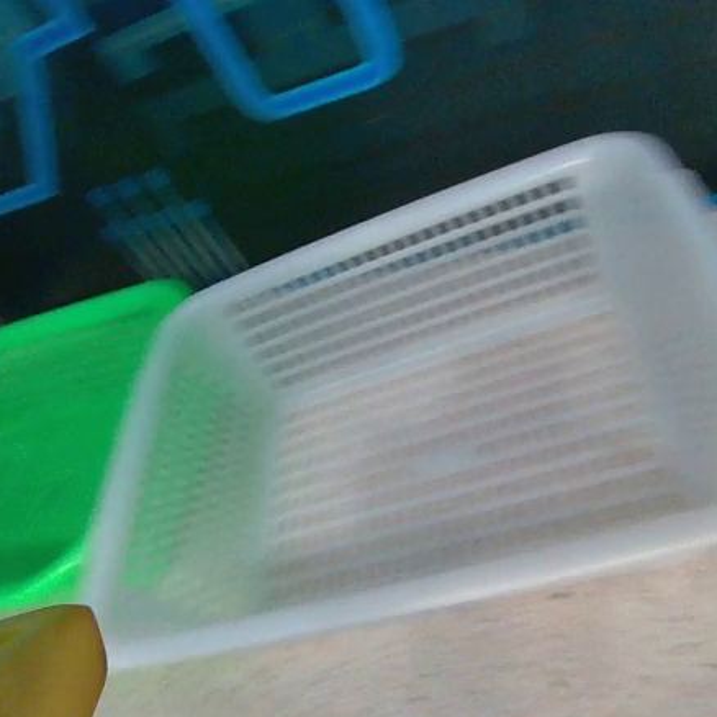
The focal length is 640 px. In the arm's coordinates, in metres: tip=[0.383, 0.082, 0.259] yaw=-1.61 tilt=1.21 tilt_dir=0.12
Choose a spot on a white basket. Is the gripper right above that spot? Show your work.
White basket: pixel (447, 442)
Where the gripper would land: below the picture
Gap right in the picture ≈ -0.072 m
Gap up in the picture ≈ 0.220 m
Picture right, in the arm's axes = (cos(yaw), sin(yaw)) = (cos(-1.61), sin(-1.61)) = (-0.039, -0.999)
Picture up, in the arm's axes = (-sin(yaw), cos(yaw)) = (0.999, -0.039)
Move = gap right × picture right + gap up × picture up = -0.072 × (-0.039, -0.999) + 0.220 × (0.999, -0.039) = (0.223, 0.063) m
New position = tip + move = (0.383, 0.082) + (0.223, 0.063) = (0.606, 0.145) m
Length of the move = √(0.223² + 0.063²) = 0.232 m
Lined up (within 0.02 m)? 0.232 ≥ 0.02, so no
